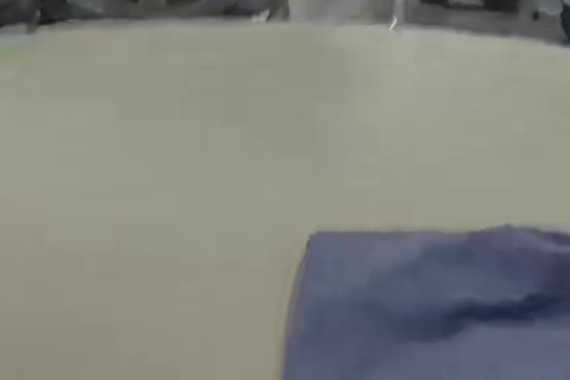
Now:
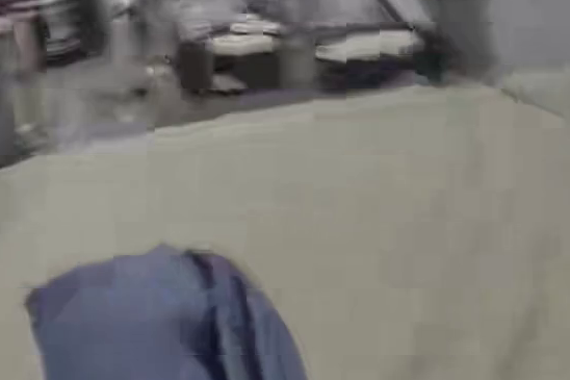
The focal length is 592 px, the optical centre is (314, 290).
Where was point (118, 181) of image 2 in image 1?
[468, 77]
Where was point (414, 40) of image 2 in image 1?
out of view
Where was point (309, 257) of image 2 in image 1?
out of view
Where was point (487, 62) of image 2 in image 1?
out of view
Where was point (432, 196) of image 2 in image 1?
out of view
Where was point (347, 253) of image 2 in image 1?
out of view
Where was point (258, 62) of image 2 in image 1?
out of view
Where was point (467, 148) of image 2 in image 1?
out of view
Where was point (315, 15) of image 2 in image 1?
out of view
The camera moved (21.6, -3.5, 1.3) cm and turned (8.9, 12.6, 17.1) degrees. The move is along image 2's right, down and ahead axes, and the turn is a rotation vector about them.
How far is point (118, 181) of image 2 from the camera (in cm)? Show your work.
In image 1: (468, 77)
Lens distortion: too large to triangulate
Depth: about 72.5 cm
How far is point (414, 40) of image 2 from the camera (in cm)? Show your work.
In image 1: out of view, so can't triangulate
Depth: about 285.4 cm
